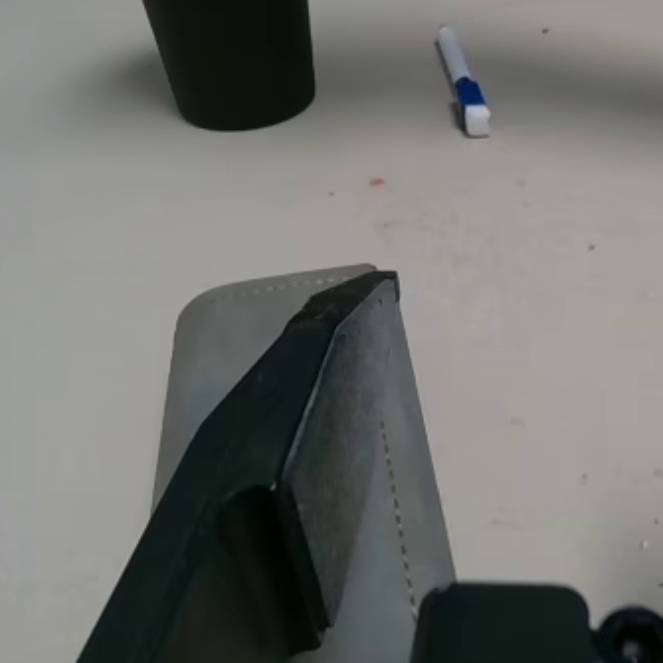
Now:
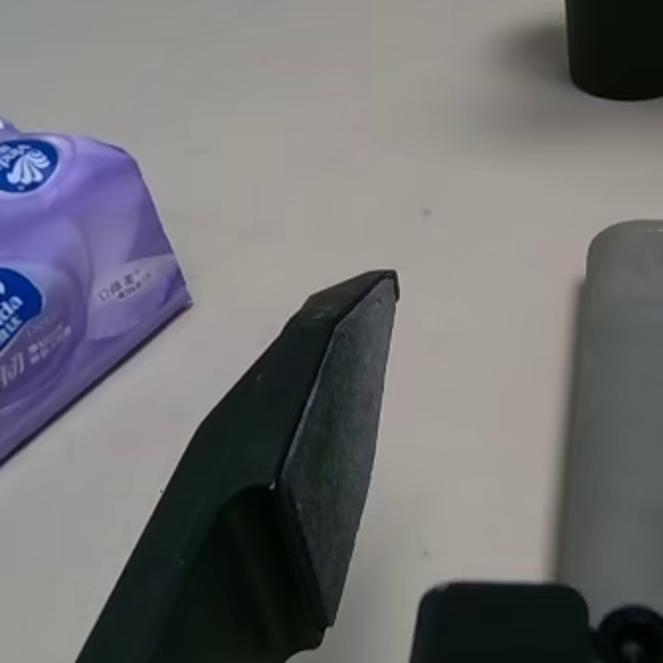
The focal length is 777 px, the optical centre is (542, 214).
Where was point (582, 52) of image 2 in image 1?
[184, 80]
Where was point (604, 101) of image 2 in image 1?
[219, 134]
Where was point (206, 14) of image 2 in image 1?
out of view
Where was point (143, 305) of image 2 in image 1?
out of view
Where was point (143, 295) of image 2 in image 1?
out of view
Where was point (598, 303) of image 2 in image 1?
[179, 403]
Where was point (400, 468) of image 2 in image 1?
out of view
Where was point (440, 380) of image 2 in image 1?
out of view
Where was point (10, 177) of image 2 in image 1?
out of view
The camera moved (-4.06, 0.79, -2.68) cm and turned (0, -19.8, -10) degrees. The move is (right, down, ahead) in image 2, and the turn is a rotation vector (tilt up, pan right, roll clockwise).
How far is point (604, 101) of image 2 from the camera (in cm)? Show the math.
Same point in image 1: (219, 134)
Lens distortion: small
Corrected for the turn = (219, 134) rotated by (0, 19.8, 10) degrees = (520, 111)
Disparity in x = 520 - 604 = -84 px
Pixels from centre = 520 - 542 = -22 px
Depth = (focal length * move right - pixels from centre * move ahead) / disparity = (777 * (-4.06) - (-22) * (-2.68)) / (-84) = (-3154.62 - 58.96) / (-84) = -3213.58 / (-84) = 38.3 cm
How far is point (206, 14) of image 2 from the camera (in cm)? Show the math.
Same point in image 1: out of view, so can't triangulate
Depth ~ 50.4 cm
